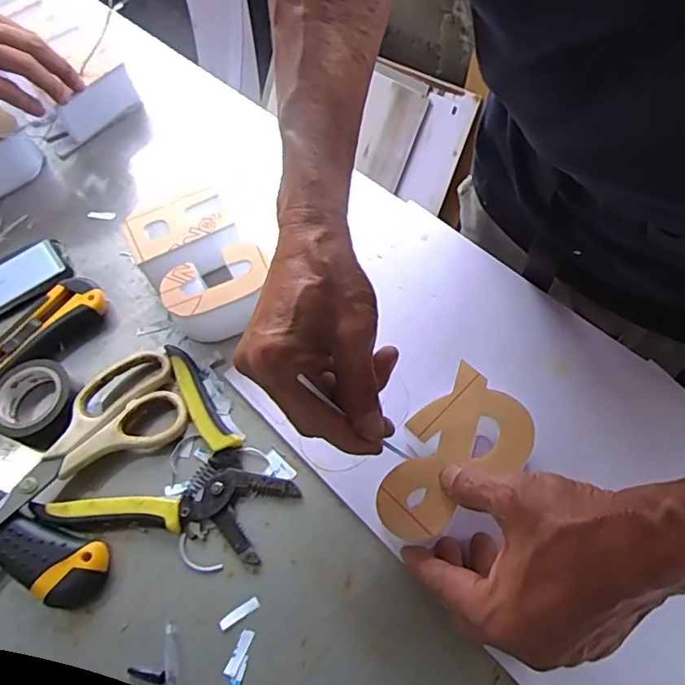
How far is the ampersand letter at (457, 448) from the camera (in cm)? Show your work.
Edge pixels: (509, 394), (387, 530)
Actual size ≈ 11.2 cm
Size in the image = √((509 - 387)² + (530 - 394)²) = 183 px
Focal length ≈ 560 px
Depth = focal length × actual size / size in the image = 560 × 11.2 / 183 = 34.3 cm
